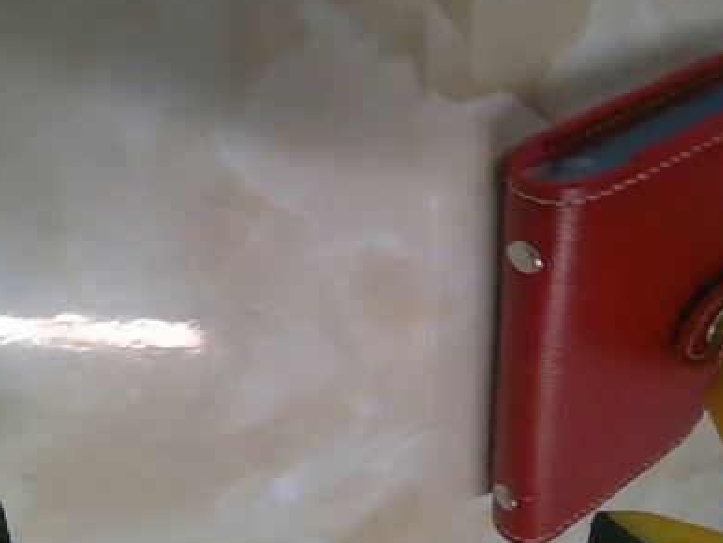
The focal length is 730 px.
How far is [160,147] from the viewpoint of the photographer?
97 millimetres

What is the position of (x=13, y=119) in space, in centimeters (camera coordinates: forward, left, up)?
(8.4, 4.2, 1.8)

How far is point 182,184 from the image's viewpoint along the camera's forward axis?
0.10 m

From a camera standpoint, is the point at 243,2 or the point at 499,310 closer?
the point at 243,2

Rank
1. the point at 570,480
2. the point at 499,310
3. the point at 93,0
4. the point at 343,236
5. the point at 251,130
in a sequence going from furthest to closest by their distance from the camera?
the point at 570,480 → the point at 499,310 → the point at 343,236 → the point at 251,130 → the point at 93,0

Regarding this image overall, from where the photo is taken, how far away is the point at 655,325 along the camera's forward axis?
167mm

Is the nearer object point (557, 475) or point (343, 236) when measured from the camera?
point (343, 236)

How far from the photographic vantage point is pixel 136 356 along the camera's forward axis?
0.362ft

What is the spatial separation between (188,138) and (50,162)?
0.062 feet

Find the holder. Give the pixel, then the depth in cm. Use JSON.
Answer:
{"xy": [629, 328], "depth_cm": 16.0}

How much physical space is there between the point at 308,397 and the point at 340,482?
0.095 feet

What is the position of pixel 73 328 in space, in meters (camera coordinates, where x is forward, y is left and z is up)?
(0.101, 0.041, -0.008)

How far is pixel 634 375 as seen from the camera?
6.81 inches

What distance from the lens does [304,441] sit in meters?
0.14

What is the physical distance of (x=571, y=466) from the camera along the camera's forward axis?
0.587 ft

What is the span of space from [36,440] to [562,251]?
0.10 meters

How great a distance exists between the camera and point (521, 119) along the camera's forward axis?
138 millimetres
